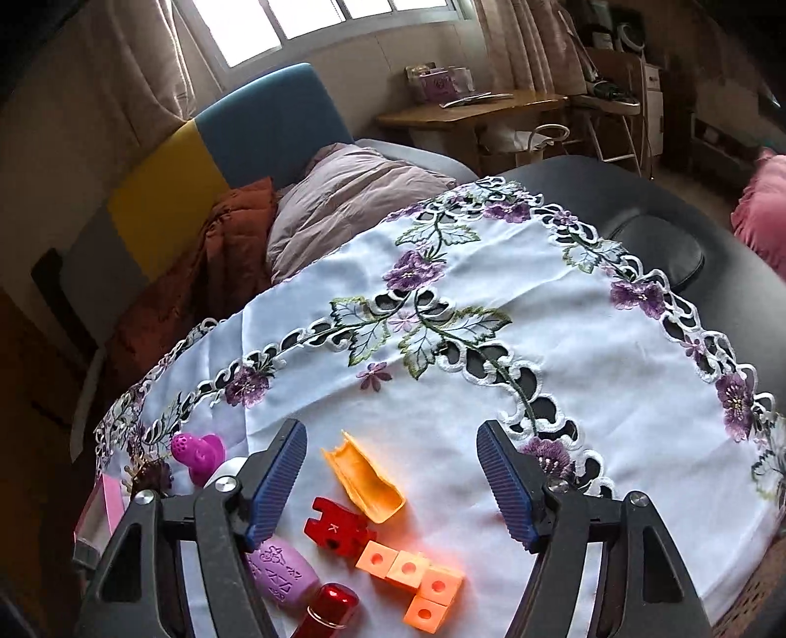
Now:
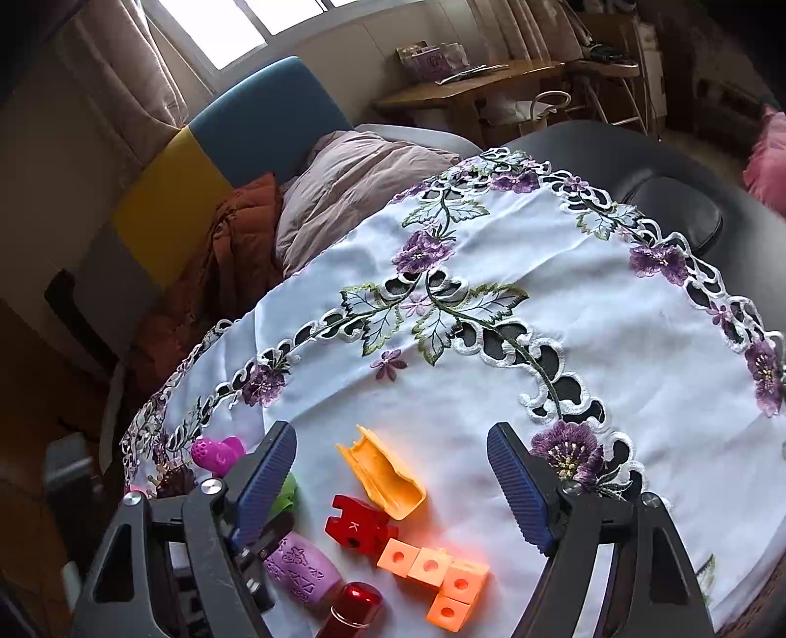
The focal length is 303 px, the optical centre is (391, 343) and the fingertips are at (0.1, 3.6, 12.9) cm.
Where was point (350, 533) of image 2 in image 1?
[330, 534]
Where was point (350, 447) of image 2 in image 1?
[333, 452]
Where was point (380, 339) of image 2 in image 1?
[367, 351]
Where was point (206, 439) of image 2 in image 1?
[186, 434]
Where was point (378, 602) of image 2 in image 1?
[354, 603]
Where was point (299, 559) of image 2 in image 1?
[276, 558]
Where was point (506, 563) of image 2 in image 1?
[480, 569]
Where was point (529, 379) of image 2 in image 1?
[508, 398]
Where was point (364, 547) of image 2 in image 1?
[343, 549]
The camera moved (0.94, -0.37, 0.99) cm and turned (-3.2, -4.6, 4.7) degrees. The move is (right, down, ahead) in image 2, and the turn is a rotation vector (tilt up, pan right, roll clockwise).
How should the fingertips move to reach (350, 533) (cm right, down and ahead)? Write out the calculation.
Match in image 1: (330, 534)
Lens distortion: too large to triangulate
Depth by eye ~ 16.3 cm
Right of the camera ~ -2.6 cm
Down from the camera ~ 12.0 cm
From the fingertips = (right, down, depth) - fingertips = (-2.6, 12.0, 16.3) - (0.1, 3.6, 12.9) = (-2.7, 8.4, 3.4) cm
Would closing now pinch that exact spot? no
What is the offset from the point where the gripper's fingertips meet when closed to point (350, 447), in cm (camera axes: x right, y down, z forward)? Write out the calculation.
Match in image 1: (333, 452)
Lens distortion: too large to triangulate
Depth by eye ~ 20.1 cm
Right of the camera ~ -2.8 cm
Down from the camera ~ 7.3 cm
From the fingertips = (right, down, depth) - fingertips = (-2.8, 7.3, 20.1) - (0.1, 3.6, 12.9) = (-2.9, 3.7, 7.2) cm
Would closing now pinch that exact spot? no
